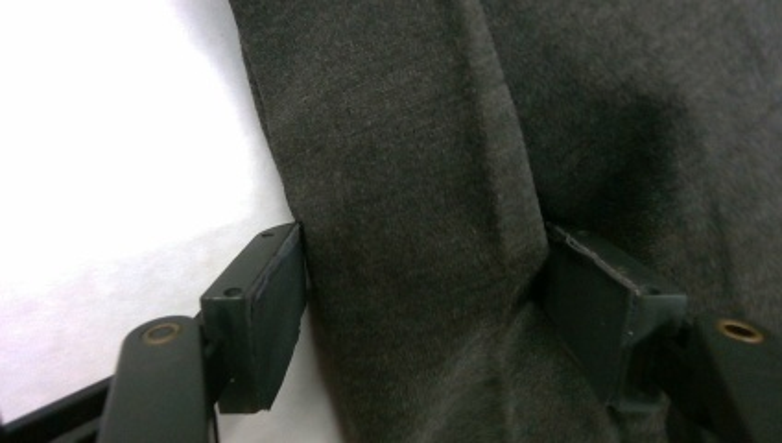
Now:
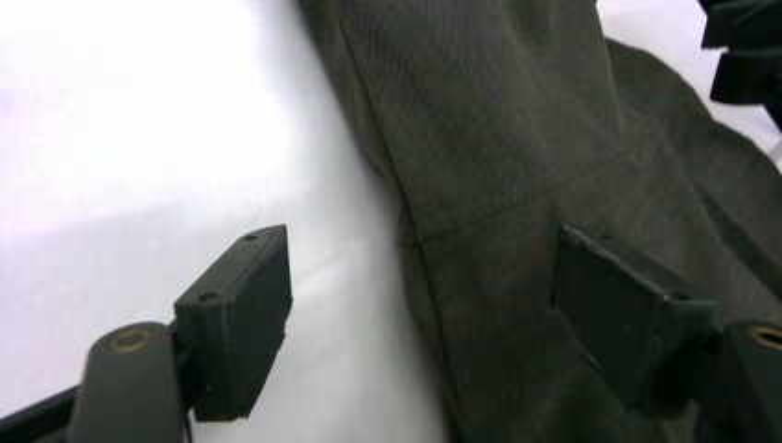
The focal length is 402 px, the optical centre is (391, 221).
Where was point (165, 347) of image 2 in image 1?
on the gripper
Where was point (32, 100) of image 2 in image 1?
out of view
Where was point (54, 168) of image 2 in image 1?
out of view
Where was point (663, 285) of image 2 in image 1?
on the gripper
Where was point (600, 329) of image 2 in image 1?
on the gripper
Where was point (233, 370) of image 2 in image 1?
on the gripper
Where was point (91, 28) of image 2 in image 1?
out of view
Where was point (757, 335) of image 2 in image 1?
on the gripper
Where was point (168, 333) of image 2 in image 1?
on the gripper
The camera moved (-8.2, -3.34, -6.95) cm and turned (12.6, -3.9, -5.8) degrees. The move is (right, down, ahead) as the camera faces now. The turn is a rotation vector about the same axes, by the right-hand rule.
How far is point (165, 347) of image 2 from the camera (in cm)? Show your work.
Match in image 1: it moves with the camera, so can't triangulate
Estimated depth ≈ 6.2 cm
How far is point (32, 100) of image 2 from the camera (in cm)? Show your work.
Match in image 1: out of view, so can't triangulate
Estimated depth ≈ 12.9 cm
